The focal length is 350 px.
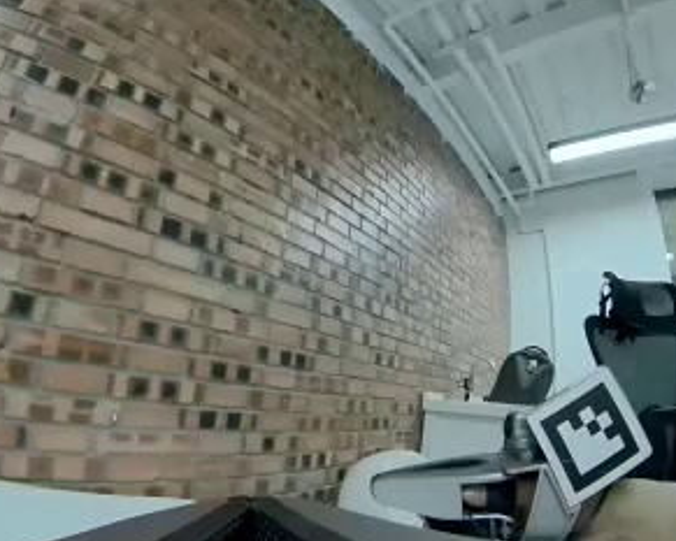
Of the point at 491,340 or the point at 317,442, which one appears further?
the point at 491,340

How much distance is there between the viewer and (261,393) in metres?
0.83

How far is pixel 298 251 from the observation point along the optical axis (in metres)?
1.02

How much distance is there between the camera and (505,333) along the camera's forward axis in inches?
116.39

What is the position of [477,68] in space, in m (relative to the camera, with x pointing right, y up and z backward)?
(0.887, 1.214, -2.053)

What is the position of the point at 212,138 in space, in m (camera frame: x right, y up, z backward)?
(-0.301, 0.345, -0.829)

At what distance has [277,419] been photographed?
0.86 metres

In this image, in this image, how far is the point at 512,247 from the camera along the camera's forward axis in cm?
342.0

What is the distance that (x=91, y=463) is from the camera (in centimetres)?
47.7

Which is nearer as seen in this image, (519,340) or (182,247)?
(182,247)

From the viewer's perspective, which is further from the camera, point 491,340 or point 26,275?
point 491,340

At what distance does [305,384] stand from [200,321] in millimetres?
385

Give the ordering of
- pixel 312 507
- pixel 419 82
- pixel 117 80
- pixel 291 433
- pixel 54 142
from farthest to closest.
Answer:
pixel 419 82, pixel 291 433, pixel 117 80, pixel 54 142, pixel 312 507

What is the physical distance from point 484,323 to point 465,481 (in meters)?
2.42

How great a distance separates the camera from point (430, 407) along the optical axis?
149.6cm

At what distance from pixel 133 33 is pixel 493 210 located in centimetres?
314.4

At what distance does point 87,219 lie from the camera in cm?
55.0

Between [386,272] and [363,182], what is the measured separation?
1.182 ft

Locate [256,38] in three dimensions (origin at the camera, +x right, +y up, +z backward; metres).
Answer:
(-0.223, 0.767, -1.034)

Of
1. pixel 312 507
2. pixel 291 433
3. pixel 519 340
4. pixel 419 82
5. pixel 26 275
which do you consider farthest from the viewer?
pixel 519 340

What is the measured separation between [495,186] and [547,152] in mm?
552

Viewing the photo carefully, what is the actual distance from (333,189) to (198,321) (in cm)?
68.9

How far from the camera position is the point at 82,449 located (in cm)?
46.9
